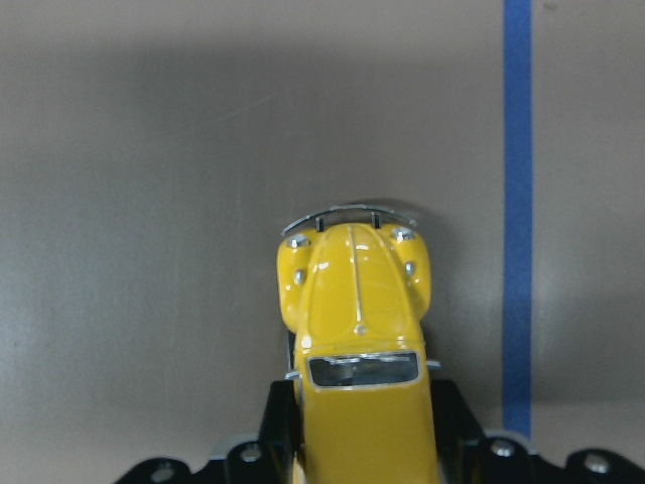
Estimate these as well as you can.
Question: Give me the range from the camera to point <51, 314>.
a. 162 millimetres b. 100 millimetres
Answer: a. 162 millimetres

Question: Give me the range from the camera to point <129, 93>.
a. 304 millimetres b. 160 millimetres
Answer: b. 160 millimetres

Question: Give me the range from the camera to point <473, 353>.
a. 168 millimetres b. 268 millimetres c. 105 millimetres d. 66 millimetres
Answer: a. 168 millimetres

